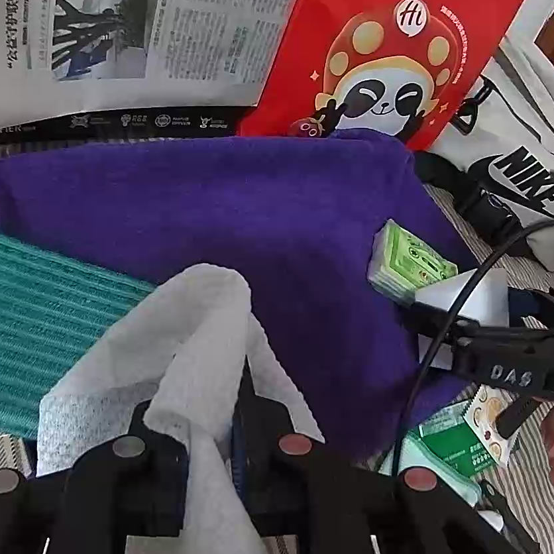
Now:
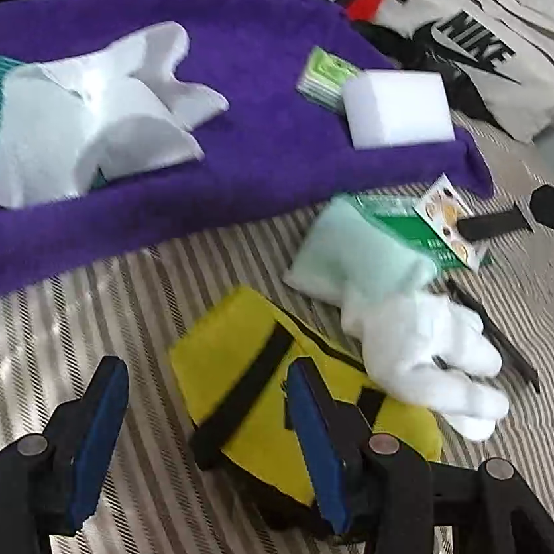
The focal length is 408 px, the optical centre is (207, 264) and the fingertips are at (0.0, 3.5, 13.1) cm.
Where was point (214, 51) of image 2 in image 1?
[278, 215]
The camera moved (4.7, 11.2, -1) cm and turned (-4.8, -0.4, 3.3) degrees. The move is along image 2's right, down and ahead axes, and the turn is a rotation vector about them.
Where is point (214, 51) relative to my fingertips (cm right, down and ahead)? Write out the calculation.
Match in image 1: (278, 215)
Lens distortion: too large to triangulate
Estimated depth ≈ 28.7 cm
Right of the camera ≈ 0.6 cm
Down from the camera ≈ -16.6 cm
From the fingertips = (right, down, depth) − fingertips = (0.6, -16.6, 28.7) − (0.0, 3.5, 13.1) = (0.6, -20.1, 15.6) cm
Between the fingers? no
